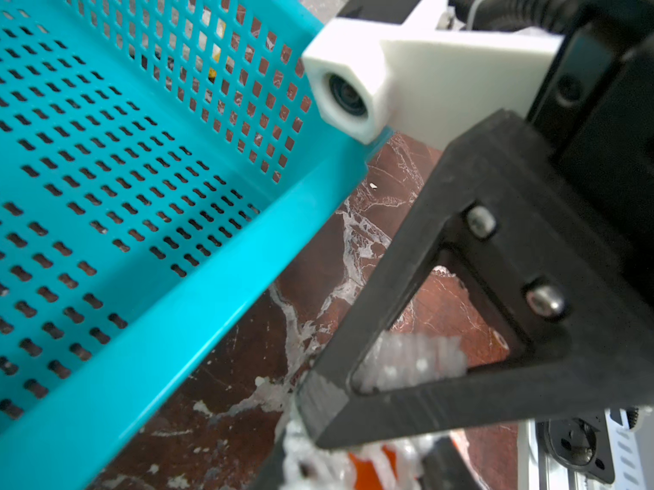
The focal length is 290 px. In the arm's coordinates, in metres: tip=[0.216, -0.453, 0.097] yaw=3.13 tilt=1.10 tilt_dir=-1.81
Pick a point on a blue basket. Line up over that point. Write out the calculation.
Blue basket: pixel (155, 168)
Going straight down, the gripper lands at: (363, 419)
Gap right in the image ≈ -0.116 m
Gap up in the image ≈ 0.139 m
Image right, in the arm's axes = (cos(yaw), sin(yaw)) = (cos(3.13), sin(3.13)) = (-1.000, 0.012)
Image up, in the arm's axes = (-sin(yaw), cos(yaw)) = (-0.012, -1.000)
Move = gap right × image right + gap up × image up = -0.116 × (-1.000, 0.012) + 0.139 × (-0.012, -1.000) = (0.114, -0.140) m
New position = tip + move = (0.216, -0.453) + (0.114, -0.140) = (0.330, -0.593) m
Distance to move = √(0.114² + (-0.140)²) = 0.181 m
Lined up before the move (within 0.02 m)? 0.181 ≥ 0.02, so no
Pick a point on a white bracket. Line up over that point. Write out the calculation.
White bracket: pixel (429, 79)
Going straight down, the gripper lands at: (363, 419)
Gap right in the image ≈ -0.007 m (measured in the arm's xy plane; from this camera angle, the point appears right of the landing spot)
Gap up in the image ≈ 0.077 m
Image right, in the arm's axes = (cos(yaw), sin(yaw)) = (cos(3.13), sin(3.13)) = (-1.000, 0.012)
Image up, in the arm's axes = (-sin(yaw), cos(yaw)) = (-0.012, -1.000)
Move = gap right × image right + gap up × image up = -0.007 × (-1.000, 0.012) + 0.077 × (-0.012, -1.000) = (0.006, -0.077) m
New position = tip + move = (0.216, -0.453) + (0.006, -0.077) = (0.222, -0.530) m
Distance to move = √(0.006² + (-0.077)²) = 0.077 m
Lined up before the move (within 0.02 m)? 0.077 ≥ 0.02, so no
